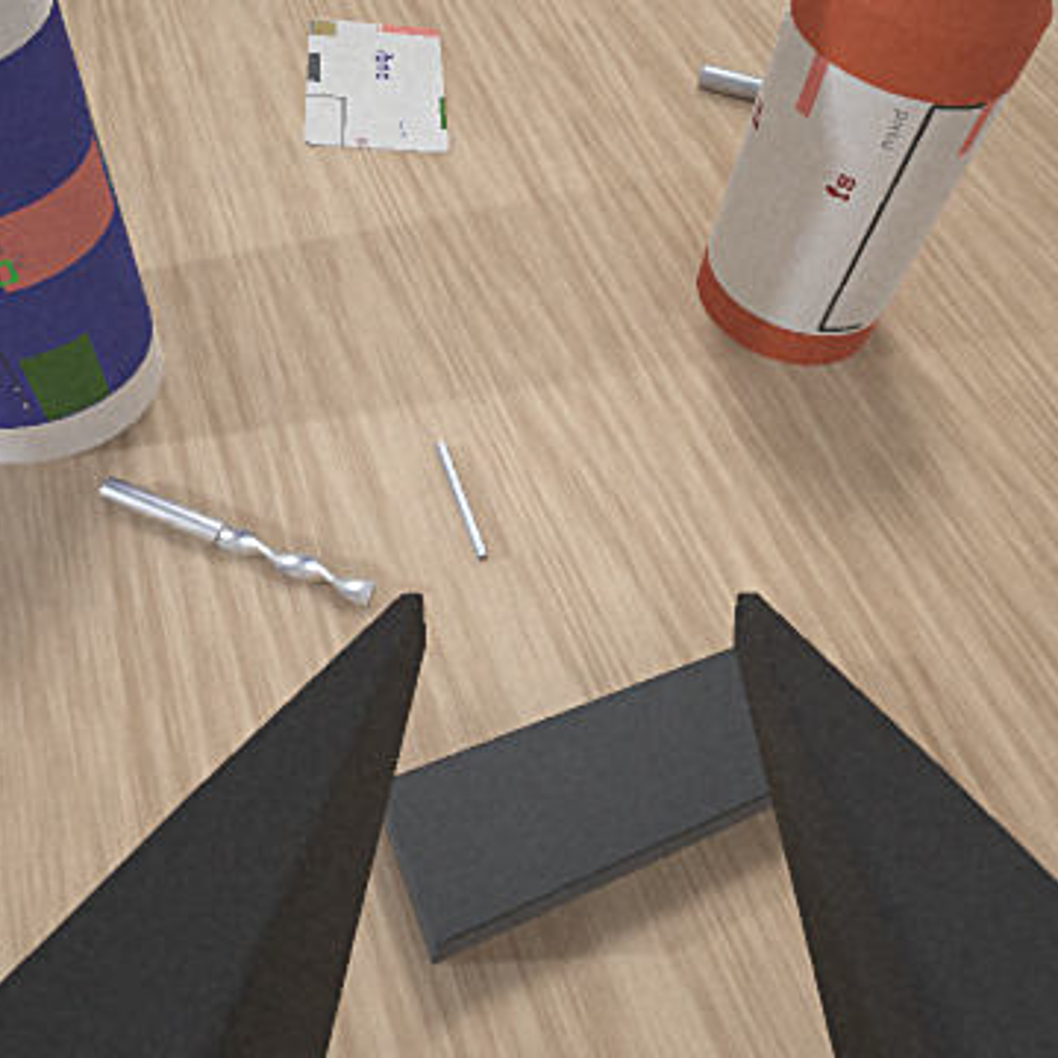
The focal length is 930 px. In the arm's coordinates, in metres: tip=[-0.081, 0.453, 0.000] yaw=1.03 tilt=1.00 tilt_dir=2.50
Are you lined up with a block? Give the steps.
Block: pixel (574, 803)
Spot straight below the gripper: (510, 824)
Error right in the picture ≈ 0.014 m
Error up in the picture ≈ 0.005 m
Picture right, in the arm's axes = (cos(yaw), sin(yaw)) = (cos(1.03), sin(1.03)) = (0.515, 0.857)
Picture up, in the arm's axes = (-sin(yaw), cos(yaw)) = (-0.857, 0.515)
Move = error right × picture right + error up × picture up = 0.014 × (0.515, 0.857) + 0.005 × (-0.857, 0.515) = (0.003, 0.015) m
Target = tip + move = (-0.081, 0.453) + (0.003, 0.015) = (-0.078, 0.468) m
Length of the move = √(0.003² + 0.015²) = 0.015 m
Lined up (within 0.02 m)? 0.015 < 0.02, so yes
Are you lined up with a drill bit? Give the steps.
Drill bit: pixel (230, 539)
Spot straight below the gripper: (510, 824)
Error right in the picture ≈ -0.077 m
Error up in the picture ≈ 0.076 m
Picture right, in the arm's axes = (cos(yaw), sin(yaw)) = (cos(1.03), sin(1.03)) = (0.515, 0.857)
Picture up, in the arm's axes = (-sin(yaw), cos(yaw)) = (-0.857, 0.515)
Move = error right × picture right + error up × picture up = -0.077 × (0.515, 0.857) + 0.076 × (-0.857, 0.515) = (-0.105, -0.027) m
Target = tip + move = (-0.081, 0.453) + (-0.105, -0.027) = (-0.186, 0.426) m
Length of the move = √((-0.105)² + (-0.027)²) = 0.108 m
Lined up (within 0.02 m)? 0.108 ≥ 0.02, so no
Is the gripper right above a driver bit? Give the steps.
Driver bit: pixel (462, 501)
Spot straight below the gripper: (510, 824)
Error right in the picture ≈ -0.017 m
Error up in the picture ≈ 0.097 m
Picture right, in the arm's axes = (cos(yaw), sin(yaw)) = (cos(1.03), sin(1.03)) = (0.515, 0.857)
Picture up, in the arm's axes = (-sin(yaw), cos(yaw)) = (-0.857, 0.515)
Move = error right × picture right + error up × picture up = -0.017 × (0.515, 0.857) + 0.097 × (-0.857, 0.515) = (-0.092, 0.035) m
Target = tip + move = (-0.081, 0.453) + (-0.092, 0.035) = (-0.173, 0.488) m
Length of the move = √((-0.092)² + 0.035²) = 0.098 m
Lined up (within 0.02 m)? 0.098 ≥ 0.02, so no
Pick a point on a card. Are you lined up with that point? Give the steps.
Card: pixel (374, 86)
Spot straight below the gripper: (510, 824)
Error right in the picture ≈ -0.067 m
Error up in the picture ≈ 0.298 m
Picture right, in the arm's axes = (cos(yaw), sin(yaw)) = (cos(1.03), sin(1.03)) = (0.515, 0.857)
Picture up, in the arm's axes = (-sin(yaw), cos(yaw)) = (-0.857, 0.515)
Move = error right × picture right + error up × picture up = -0.067 × (0.515, 0.857) + 0.298 × (-0.857, 0.515) = (-0.290, 0.096) m
Target = tip + move = (-0.081, 0.453) + (-0.290, 0.096) = (-0.371, 0.549) m
Length of the move = √((-0.290)² + 0.096²) = 0.305 m
Lined up (within 0.02 m)? 0.305 ≥ 0.02, so no
